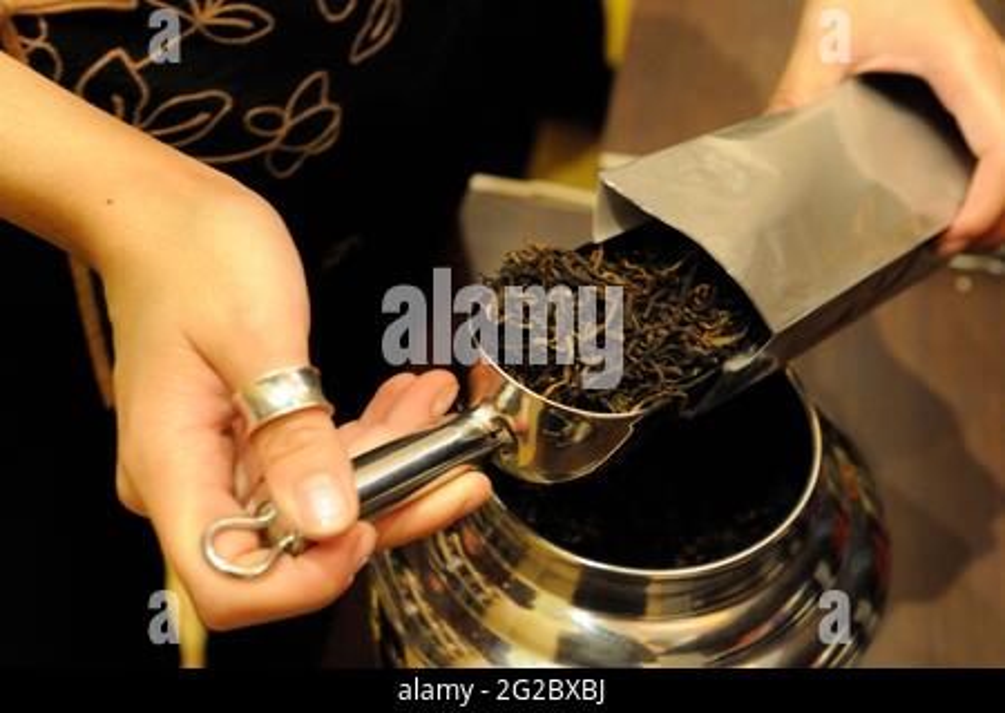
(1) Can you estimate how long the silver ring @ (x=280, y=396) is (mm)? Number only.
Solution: 22
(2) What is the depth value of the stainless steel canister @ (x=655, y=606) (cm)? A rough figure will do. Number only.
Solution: 47
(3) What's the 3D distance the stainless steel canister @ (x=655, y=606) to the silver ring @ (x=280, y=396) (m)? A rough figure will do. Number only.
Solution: 0.13
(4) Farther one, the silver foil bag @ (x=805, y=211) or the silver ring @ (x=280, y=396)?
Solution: silver foil bag
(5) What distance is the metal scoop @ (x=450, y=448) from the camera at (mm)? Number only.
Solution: 428
